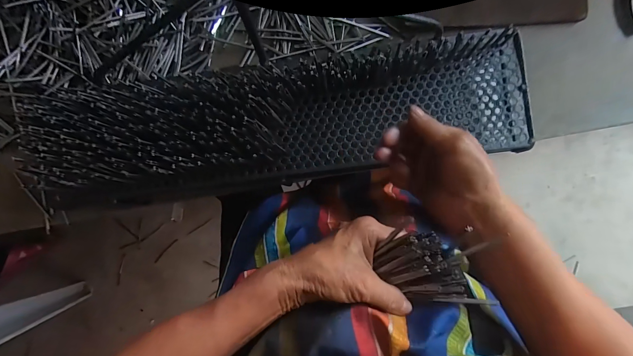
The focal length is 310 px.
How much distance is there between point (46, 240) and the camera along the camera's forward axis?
0.884 meters

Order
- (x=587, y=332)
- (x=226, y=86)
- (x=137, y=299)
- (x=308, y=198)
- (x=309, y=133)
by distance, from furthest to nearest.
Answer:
1. (x=137, y=299)
2. (x=308, y=198)
3. (x=309, y=133)
4. (x=226, y=86)
5. (x=587, y=332)

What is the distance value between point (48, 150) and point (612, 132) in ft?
4.365

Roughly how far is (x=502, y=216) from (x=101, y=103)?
0.430 metres

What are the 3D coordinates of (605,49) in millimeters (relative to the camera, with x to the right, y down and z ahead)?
(416, -184, 455)

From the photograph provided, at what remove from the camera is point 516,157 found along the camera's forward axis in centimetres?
93.4

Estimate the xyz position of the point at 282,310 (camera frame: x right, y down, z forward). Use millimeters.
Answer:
(-30, 118, 271)

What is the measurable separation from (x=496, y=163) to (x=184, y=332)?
950 mm

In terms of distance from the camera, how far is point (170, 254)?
96.3 cm

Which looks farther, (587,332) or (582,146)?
(582,146)

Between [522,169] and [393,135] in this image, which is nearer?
[393,135]

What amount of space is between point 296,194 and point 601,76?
0.485 m

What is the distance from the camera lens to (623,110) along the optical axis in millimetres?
445

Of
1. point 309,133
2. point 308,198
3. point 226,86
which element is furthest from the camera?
point 308,198

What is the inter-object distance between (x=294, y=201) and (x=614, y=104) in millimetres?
487

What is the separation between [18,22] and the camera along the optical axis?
18.05 inches

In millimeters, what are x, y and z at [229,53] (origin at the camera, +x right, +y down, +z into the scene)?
(-136, -195, 479)

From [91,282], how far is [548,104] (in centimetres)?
122.9

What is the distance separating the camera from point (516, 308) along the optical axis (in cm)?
26.8

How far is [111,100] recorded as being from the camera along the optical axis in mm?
351

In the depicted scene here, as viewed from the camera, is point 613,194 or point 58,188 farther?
point 613,194

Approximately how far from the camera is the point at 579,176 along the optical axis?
37.13 inches

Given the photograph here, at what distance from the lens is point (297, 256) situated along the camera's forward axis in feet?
0.886
